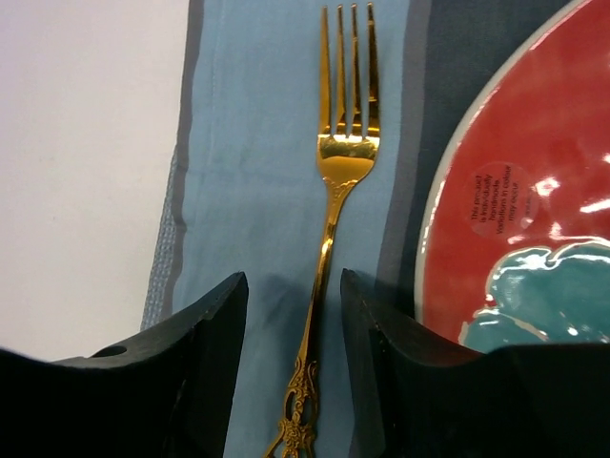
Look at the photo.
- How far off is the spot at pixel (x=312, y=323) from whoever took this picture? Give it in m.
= 0.147
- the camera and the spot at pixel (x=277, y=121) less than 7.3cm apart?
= Nope.
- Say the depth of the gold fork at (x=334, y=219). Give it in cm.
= 14.9
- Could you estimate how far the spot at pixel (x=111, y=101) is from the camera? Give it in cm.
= 21.2
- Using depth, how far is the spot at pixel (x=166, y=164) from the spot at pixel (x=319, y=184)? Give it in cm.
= 8.8
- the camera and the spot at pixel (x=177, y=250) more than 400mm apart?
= Nope.
